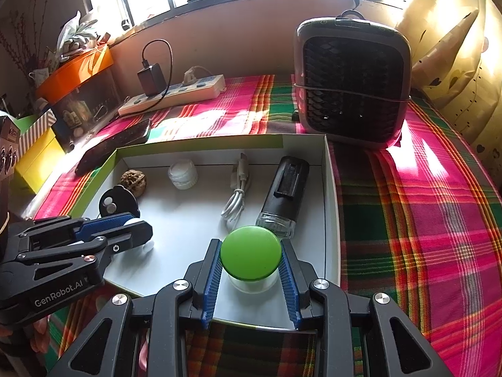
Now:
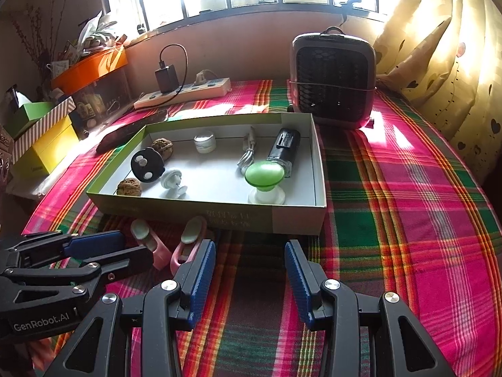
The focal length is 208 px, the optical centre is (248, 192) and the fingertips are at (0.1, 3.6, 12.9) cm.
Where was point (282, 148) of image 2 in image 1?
[282, 197]
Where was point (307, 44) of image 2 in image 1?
[317, 34]
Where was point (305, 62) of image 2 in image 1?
[314, 58]
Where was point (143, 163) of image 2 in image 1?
[112, 210]
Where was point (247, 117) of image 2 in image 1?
[237, 140]
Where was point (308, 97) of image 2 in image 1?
[319, 107]
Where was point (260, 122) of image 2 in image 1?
[254, 145]
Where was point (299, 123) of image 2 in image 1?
[308, 148]
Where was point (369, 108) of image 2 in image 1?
[401, 125]
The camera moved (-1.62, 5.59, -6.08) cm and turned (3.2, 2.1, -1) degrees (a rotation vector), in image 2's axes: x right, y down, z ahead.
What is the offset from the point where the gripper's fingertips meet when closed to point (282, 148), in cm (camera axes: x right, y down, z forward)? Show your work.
Match in image 1: (282, 197)
Lens distortion: small
Without the rotation = (282, 197) rotated by (-3.2, -2.1, 1) degrees = (274, 209)
Disparity in y = 209 - 148 = 61 px
Pixels from centre = 209 - 192 = 17 px
Depth = (focal length * move down - pixels from centre * move ahead) / disparity = (208 * 5.59 - 17 * (-6.08)) / 61 = (1162.72 - (-103.36)) / 61 = 1266.08 / 61 = 20.8 cm
Right of the camera: about 3.5 cm
Down from the camera: about -4.6 cm
From the fingertips = (right, down, depth) - fingertips = (3.5, -4.6, 20.8) - (0.1, 3.6, 12.9) = (3.4, -8.2, 7.9) cm
Between the fingers? no
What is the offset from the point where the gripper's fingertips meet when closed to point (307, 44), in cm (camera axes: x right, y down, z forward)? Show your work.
Match in image 1: (317, 34)
Lens distortion: too large to triangulate
Depth: about 20.1 cm
Right of the camera: about 7.3 cm
Down from the camera: about -18.3 cm
From the fingertips = (right, down, depth) - fingertips = (7.3, -18.3, 20.1) - (0.1, 3.6, 12.9) = (7.2, -21.9, 7.2) cm
Between the fingers? no
